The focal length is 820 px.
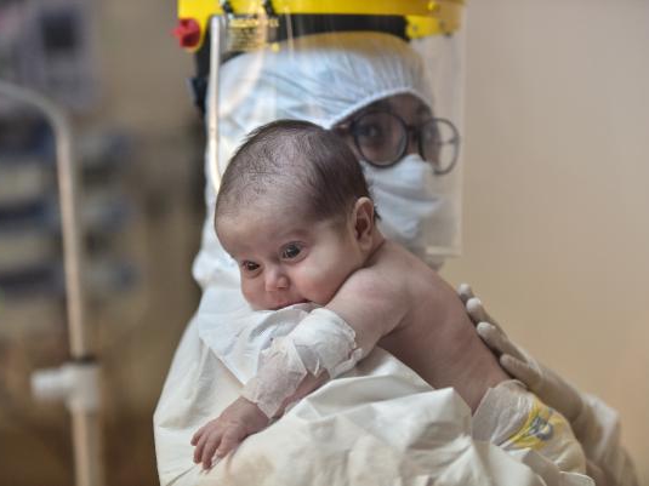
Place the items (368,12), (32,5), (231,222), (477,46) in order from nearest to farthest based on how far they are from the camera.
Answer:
(231,222) → (368,12) → (477,46) → (32,5)

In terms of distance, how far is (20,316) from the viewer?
1.80 metres

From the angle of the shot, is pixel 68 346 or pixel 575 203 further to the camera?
pixel 68 346

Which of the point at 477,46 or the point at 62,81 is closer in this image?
the point at 477,46

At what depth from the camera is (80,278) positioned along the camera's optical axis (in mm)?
1217

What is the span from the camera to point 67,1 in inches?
68.5

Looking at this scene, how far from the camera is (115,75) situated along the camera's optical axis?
183 centimetres

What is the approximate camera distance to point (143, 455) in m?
1.37

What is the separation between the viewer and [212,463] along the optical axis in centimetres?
60

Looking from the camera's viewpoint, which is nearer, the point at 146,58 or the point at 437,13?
the point at 437,13

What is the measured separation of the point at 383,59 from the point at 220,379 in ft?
1.31

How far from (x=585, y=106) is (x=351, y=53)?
15.9 inches

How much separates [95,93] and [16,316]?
521mm

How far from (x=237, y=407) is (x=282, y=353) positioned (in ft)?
0.17

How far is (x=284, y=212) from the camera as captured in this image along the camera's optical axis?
652 millimetres

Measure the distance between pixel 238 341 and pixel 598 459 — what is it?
45 centimetres

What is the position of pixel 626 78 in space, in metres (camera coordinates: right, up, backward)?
(0.41, 0.23, -1.13)

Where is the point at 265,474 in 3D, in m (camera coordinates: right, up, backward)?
(-0.04, -0.16, -0.58)

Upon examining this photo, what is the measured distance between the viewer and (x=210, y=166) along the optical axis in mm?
863

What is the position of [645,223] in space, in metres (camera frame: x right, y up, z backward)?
(0.44, 0.03, -1.14)

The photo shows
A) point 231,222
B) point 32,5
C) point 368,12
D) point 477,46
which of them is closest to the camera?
point 231,222

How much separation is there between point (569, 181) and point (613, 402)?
0.28 metres

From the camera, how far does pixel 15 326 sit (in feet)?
5.94
